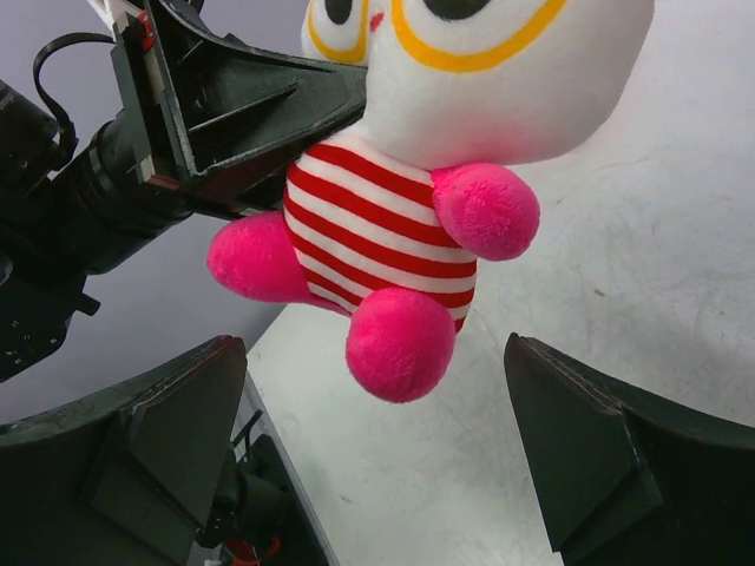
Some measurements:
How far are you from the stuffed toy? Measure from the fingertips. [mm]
83 millimeters.
